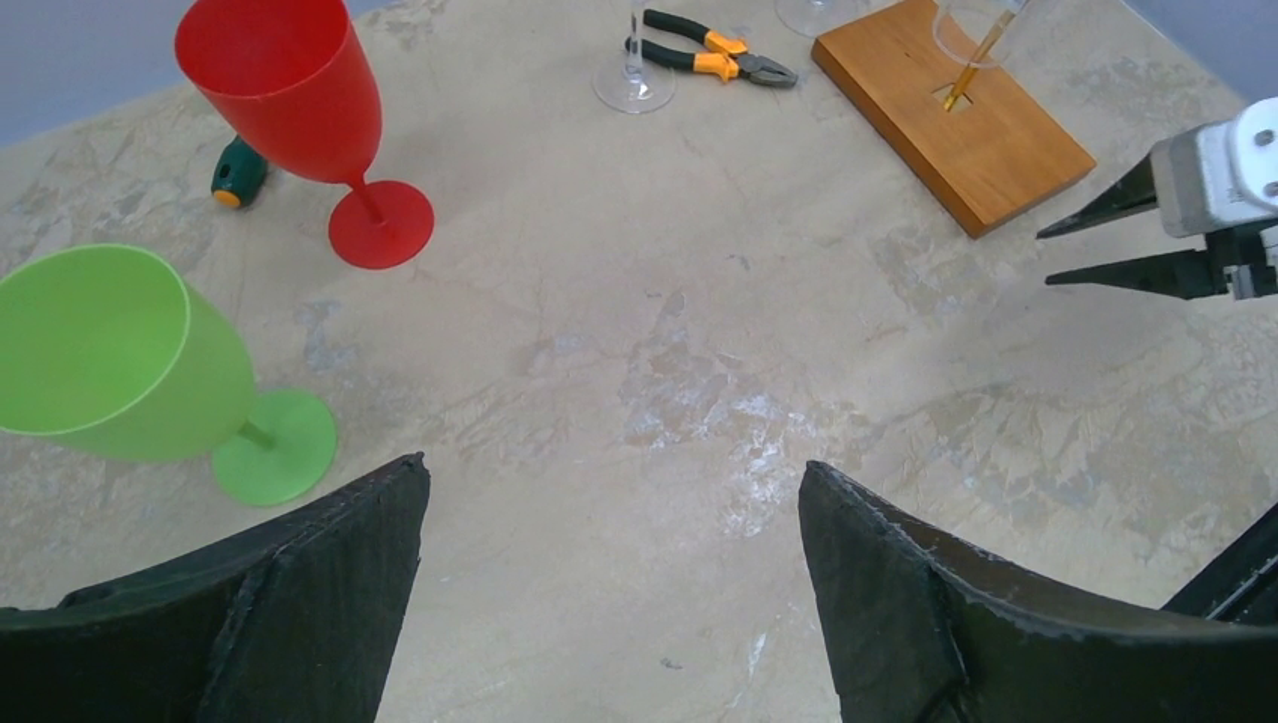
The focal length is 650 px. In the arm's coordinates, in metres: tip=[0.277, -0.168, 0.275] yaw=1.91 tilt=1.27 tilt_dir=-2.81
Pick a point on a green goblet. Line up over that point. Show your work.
Green goblet: at (125, 368)
Where the gripper would land: (618, 587)
Offset right in the image ~ -0.239 m
Offset up in the image ~ 0.086 m
Image right, in the arm's axes = (cos(yaw), sin(yaw)) = (cos(1.91), sin(1.91)) = (-0.333, 0.943)
Image up, in the arm's axes = (-sin(yaw), cos(yaw)) = (-0.943, -0.333)
Move = offset right * image right + offset up * image up = -0.239 * (-0.333, 0.943) + 0.086 * (-0.943, -0.333) = (-0.002, -0.254) m
Goal = tip + move = (0.277, -0.168) + (-0.002, -0.254) = (0.275, -0.422) m
Distance to move = sqrt((-0.002)**2 + (-0.254)**2) = 0.254 m
Lined up before moving (within 0.02 m)? 0.254 >= 0.02, so no
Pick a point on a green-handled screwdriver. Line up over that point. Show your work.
Green-handled screwdriver: at (241, 166)
Where the gripper would land: (618, 587)
Offset right in the image ~ -0.273 m
Offset up in the image ~ 0.276 m
Image right, in the arm's axes = (cos(yaw), sin(yaw)) = (cos(1.91), sin(1.91)) = (-0.333, 0.943)
Image up, in the arm's axes = (-sin(yaw), cos(yaw)) = (-0.943, -0.333)
Move = offset right * image right + offset up * image up = -0.273 * (-0.333, 0.943) + 0.276 * (-0.943, -0.333) = (-0.169, -0.349) m
Goal = tip + move = (0.277, -0.168) + (-0.169, -0.349) = (0.108, -0.517) m
Distance to move = sqrt((-0.169)**2 + (-0.349)**2) = 0.388 m
Lined up before moving (within 0.02 m)? 0.388 >= 0.02, so no
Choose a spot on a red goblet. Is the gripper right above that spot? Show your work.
Red goblet: at (273, 61)
Where the gripper would land: (618, 587)
Offset right in the image ~ -0.192 m
Offset up in the image ~ 0.254 m
Image right, in the arm's axes = (cos(yaw), sin(yaw)) = (cos(1.91), sin(1.91)) = (-0.333, 0.943)
Image up, in the arm's axes = (-sin(yaw), cos(yaw)) = (-0.943, -0.333)
Move = offset right * image right + offset up * image up = -0.192 * (-0.333, 0.943) + 0.254 * (-0.943, -0.333) = (-0.176, -0.266) m
Goal = tip + move = (0.277, -0.168) + (-0.176, -0.266) = (0.101, -0.434) m
Distance to move = sqrt((-0.176)**2 + (-0.266)**2) = 0.319 m
Lined up (within 0.02 m)? 0.319 >= 0.02, so no
